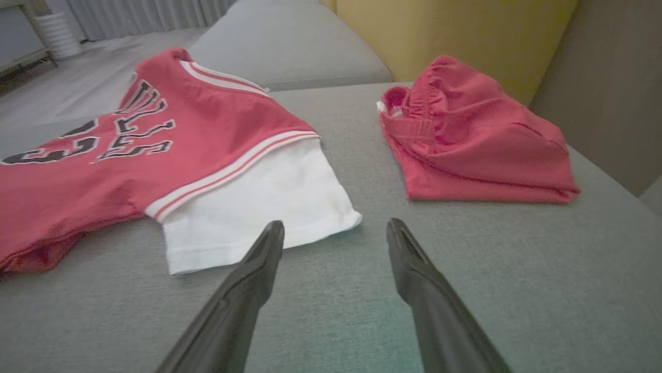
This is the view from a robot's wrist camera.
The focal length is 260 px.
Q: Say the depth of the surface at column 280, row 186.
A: 21.0 cm
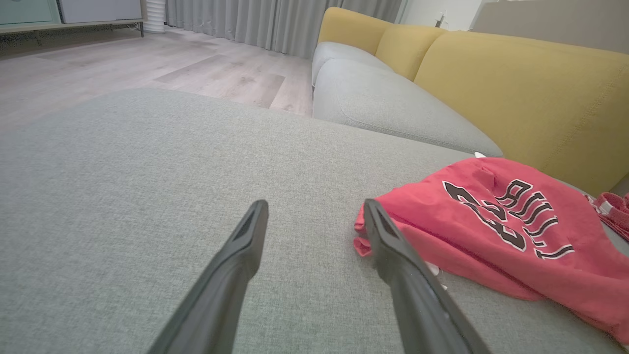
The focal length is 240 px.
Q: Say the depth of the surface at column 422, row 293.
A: 6.5 cm
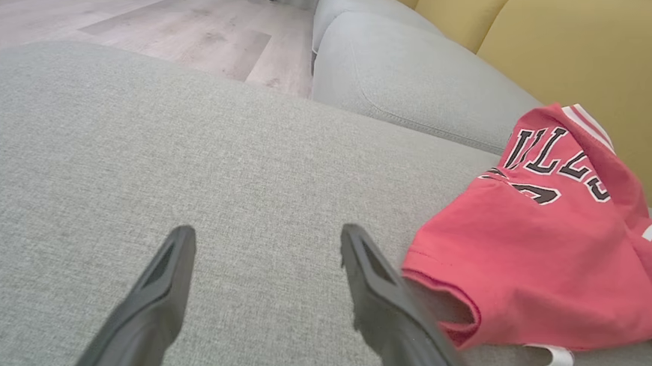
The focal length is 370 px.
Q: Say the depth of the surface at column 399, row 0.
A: 262.2 cm
